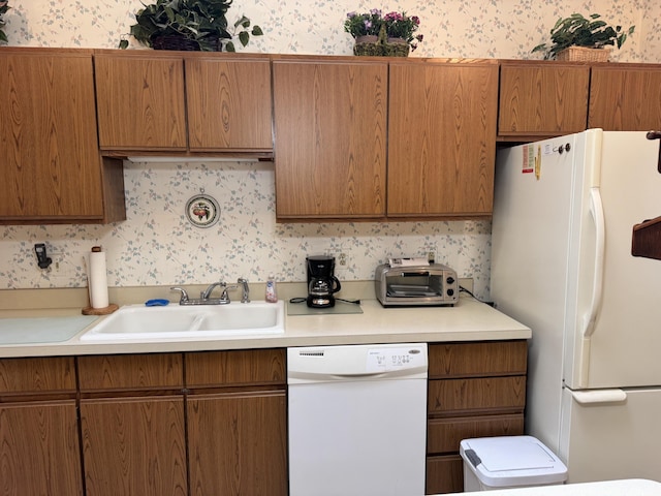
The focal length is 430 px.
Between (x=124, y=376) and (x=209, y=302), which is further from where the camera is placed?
(x=209, y=302)

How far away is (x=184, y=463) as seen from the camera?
5.96 ft

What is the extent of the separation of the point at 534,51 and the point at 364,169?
1229mm

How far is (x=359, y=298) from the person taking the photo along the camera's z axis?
95.6 inches

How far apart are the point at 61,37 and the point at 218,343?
1.73 m

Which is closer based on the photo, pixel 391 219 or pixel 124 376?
pixel 124 376

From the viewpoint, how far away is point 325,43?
2279mm

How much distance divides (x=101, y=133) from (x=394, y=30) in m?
1.43

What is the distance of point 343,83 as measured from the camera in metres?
1.97

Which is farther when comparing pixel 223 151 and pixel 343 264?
pixel 343 264

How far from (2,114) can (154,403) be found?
141 centimetres

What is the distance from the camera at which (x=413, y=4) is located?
2.30 meters

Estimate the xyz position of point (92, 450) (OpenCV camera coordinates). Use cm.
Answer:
(-99, 84, 178)

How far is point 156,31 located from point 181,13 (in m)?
0.14

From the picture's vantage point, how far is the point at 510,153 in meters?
2.14

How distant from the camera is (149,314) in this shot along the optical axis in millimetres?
2219

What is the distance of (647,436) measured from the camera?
5.76 ft

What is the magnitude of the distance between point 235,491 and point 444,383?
3.32 ft

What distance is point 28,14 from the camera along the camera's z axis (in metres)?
2.11

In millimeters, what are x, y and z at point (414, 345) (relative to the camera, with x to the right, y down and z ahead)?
(360, 418, 1835)

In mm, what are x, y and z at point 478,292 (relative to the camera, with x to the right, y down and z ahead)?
(865, 262, 2502)
